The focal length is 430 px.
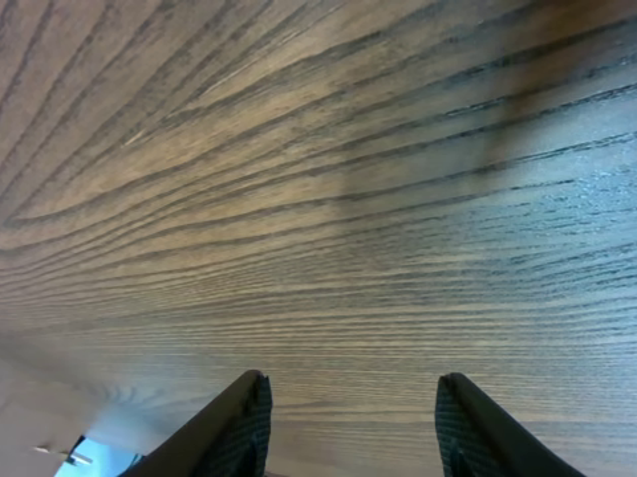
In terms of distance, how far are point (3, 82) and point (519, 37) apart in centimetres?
14.4

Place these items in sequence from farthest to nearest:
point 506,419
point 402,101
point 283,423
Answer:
point 283,423 > point 402,101 > point 506,419

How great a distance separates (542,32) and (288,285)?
11.6 cm

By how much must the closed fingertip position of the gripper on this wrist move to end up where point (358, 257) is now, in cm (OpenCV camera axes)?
(0.6, -2.8, 3.9)

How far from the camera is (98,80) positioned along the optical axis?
11.9cm

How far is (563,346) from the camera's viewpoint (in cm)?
12.8

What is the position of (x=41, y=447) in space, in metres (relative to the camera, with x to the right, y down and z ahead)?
(-0.512, 0.389, 0.838)

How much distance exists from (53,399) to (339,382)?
1.859ft

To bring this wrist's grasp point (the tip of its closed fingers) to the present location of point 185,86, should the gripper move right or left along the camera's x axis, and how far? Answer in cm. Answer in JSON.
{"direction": "left", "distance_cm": 4.0}

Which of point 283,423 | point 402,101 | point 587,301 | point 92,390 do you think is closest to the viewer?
point 402,101

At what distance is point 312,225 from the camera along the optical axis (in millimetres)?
130

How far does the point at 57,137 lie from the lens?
14.6 centimetres

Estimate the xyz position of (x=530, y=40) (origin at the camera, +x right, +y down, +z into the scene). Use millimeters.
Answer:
(37, -34, 71)

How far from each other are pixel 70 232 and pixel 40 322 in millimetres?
178

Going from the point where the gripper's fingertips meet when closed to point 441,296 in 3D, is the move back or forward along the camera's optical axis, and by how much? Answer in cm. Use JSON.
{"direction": "forward", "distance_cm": 3.7}

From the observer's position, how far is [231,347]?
0.229 meters

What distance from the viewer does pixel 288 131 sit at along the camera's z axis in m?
0.107

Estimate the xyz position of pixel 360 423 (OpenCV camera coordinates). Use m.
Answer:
(0.024, 0.106, 0.244)

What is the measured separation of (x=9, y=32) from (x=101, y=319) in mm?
193

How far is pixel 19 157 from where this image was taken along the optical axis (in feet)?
0.540

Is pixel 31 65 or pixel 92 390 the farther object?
pixel 92 390

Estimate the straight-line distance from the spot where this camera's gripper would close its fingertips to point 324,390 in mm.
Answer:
138

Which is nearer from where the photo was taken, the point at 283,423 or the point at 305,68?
the point at 305,68

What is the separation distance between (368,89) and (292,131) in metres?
0.024

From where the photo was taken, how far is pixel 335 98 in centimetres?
9.5

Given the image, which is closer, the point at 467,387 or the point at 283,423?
the point at 467,387

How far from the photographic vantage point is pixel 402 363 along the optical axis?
0.173m
